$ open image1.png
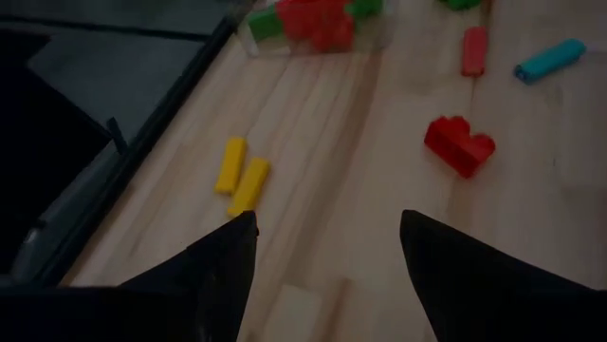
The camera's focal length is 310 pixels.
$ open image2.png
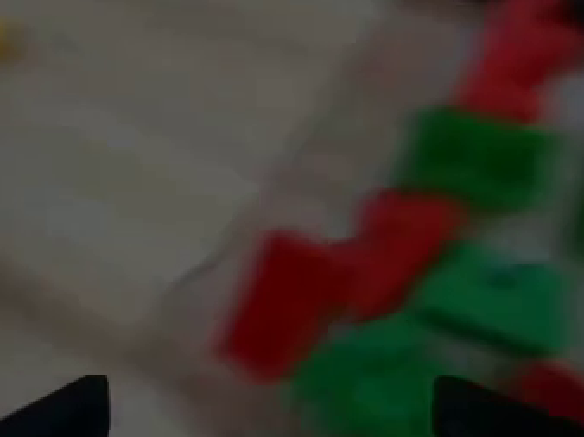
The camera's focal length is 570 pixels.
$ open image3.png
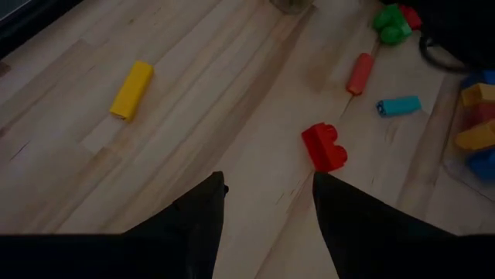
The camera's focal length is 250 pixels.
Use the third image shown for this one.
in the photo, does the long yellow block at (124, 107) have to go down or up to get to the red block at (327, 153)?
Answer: down
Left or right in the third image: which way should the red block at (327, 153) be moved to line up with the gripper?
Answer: left
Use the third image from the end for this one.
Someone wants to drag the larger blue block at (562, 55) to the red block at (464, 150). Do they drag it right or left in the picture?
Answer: left
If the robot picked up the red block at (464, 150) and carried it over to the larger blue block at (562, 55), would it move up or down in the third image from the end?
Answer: up
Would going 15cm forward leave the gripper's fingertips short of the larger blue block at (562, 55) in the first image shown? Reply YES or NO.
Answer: YES
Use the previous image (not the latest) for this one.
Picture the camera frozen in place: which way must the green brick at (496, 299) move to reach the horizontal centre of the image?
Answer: left
